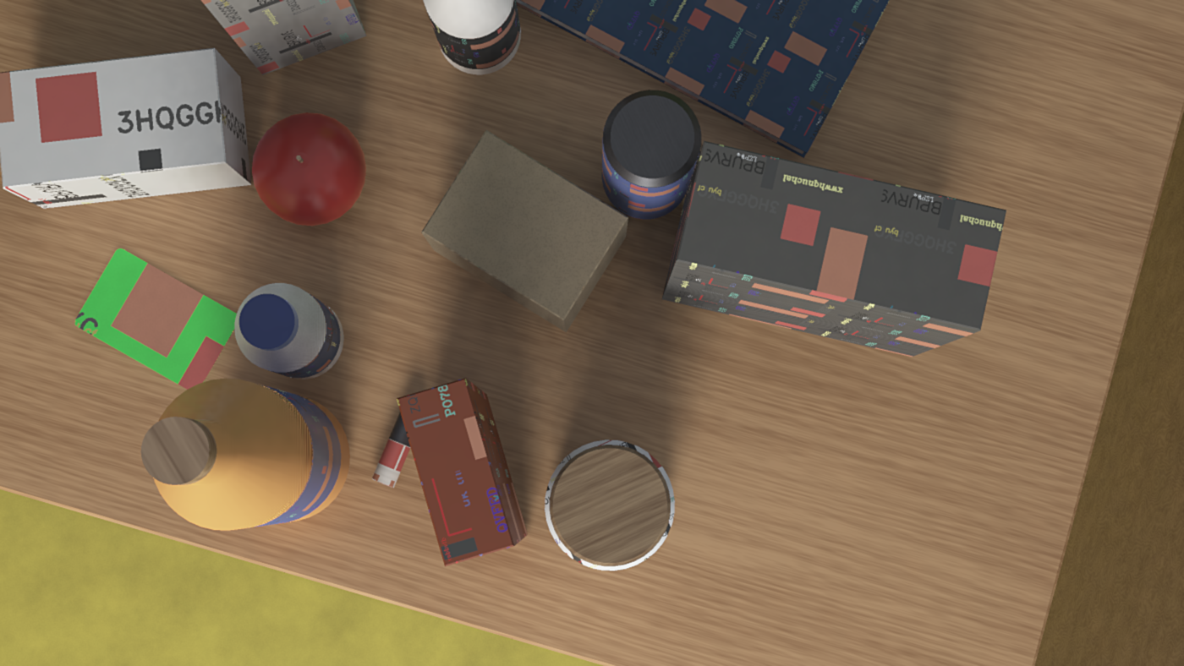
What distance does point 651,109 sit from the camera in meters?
1.010

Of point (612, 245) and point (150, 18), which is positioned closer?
point (612, 245)

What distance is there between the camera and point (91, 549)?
6.122 feet

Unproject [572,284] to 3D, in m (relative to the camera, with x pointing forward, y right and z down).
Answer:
(1.049, -0.011, -0.027)

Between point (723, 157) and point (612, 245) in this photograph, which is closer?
point (723, 157)

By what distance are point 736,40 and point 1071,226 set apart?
23.1 centimetres

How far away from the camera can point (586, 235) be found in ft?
3.449

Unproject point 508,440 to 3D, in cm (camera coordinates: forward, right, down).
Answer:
(113.0, -5.0, 6.4)

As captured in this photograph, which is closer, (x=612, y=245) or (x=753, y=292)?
(x=753, y=292)

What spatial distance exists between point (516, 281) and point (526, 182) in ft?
0.184

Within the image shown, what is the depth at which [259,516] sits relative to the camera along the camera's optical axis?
36.90 inches

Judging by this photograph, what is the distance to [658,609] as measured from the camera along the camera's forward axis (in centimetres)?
112.3

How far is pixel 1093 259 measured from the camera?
3.735 feet

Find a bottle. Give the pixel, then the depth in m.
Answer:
(288, 331), 1.010 m

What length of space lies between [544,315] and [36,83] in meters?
0.316

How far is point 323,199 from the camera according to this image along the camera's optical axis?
1.089 meters

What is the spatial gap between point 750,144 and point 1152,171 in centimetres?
24.3

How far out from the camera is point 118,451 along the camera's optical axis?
113.0 centimetres
